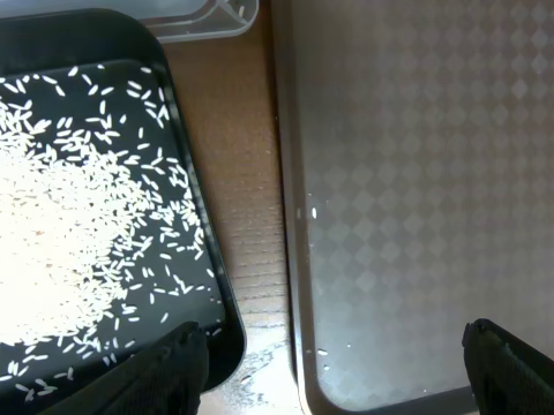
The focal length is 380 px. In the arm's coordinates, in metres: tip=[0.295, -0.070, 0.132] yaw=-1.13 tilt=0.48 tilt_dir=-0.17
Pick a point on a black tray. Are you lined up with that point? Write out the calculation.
Black tray: at (472, 107)
Where the gripper would land: (265, 246)
Error right in the image: about 0.141 m
Error up in the image: about 0.093 m
Image right, in the arm's axes = (cos(yaw), sin(yaw)) = (cos(-1.13), sin(-1.13)) = (0.427, -0.904)
Image up, in the arm's axes = (-sin(yaw), cos(yaw)) = (0.904, 0.427)
Move = error right * image right + error up * image up = 0.141 * (0.427, -0.904) + 0.093 * (0.904, 0.427) = (0.144, -0.088) m
Goal = tip + move = (0.295, -0.070) + (0.144, -0.088) = (0.439, -0.158) m
Distance to move = sqrt(0.144^2 + (-0.088)^2) = 0.169 m
Lined up (within 0.02 m)? 0.169 >= 0.02, so no
